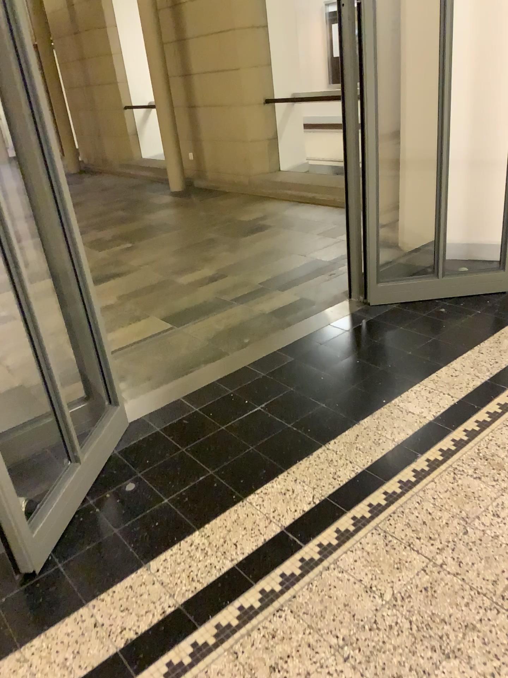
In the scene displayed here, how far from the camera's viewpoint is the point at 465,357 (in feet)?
8.70

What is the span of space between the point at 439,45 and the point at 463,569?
2350 mm

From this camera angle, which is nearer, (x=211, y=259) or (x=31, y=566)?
(x=31, y=566)

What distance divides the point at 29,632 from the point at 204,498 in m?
0.68

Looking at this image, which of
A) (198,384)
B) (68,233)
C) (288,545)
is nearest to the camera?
(288,545)

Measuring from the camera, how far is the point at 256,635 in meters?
1.51

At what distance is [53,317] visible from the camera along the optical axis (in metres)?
1.96

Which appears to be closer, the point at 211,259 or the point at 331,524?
the point at 331,524

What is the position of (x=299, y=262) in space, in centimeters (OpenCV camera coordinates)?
(34, -52, 421)

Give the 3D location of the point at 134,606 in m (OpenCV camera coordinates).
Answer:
(-0.34, 0.80, 1.64)

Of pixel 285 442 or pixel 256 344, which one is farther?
pixel 256 344

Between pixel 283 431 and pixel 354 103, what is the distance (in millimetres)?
1754

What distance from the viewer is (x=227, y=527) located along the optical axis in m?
1.88

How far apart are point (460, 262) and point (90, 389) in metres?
2.49

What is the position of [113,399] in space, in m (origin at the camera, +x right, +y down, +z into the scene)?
(-0.60, 0.29, 2.44)

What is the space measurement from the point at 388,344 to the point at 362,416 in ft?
2.07

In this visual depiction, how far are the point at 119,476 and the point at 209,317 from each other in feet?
4.78

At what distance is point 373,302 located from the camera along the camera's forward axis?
330cm

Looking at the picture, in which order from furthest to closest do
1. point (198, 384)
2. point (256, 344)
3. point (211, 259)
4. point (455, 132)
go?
point (211, 259) → point (455, 132) → point (256, 344) → point (198, 384)

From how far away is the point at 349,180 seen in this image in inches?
123

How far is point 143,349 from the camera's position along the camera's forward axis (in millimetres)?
3135

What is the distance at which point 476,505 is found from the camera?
6.00ft

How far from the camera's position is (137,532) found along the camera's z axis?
1.90 m
